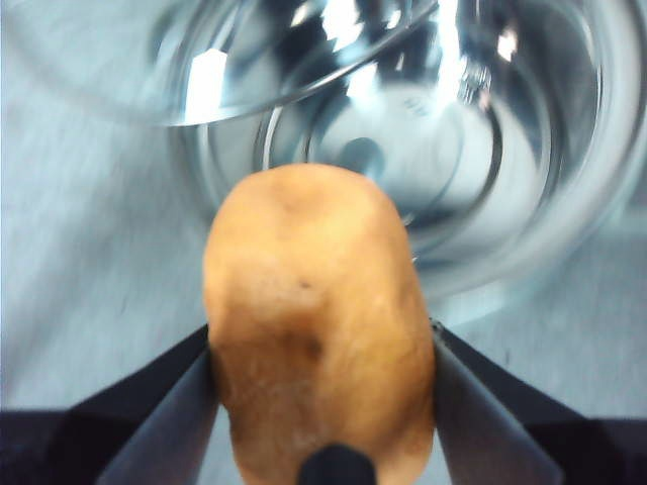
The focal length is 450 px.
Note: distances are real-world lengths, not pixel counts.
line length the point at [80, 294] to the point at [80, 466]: 15 inches
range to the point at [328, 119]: 14 inches
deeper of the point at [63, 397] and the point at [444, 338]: the point at [63, 397]
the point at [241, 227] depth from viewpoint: 4 inches
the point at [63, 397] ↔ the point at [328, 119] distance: 12 inches
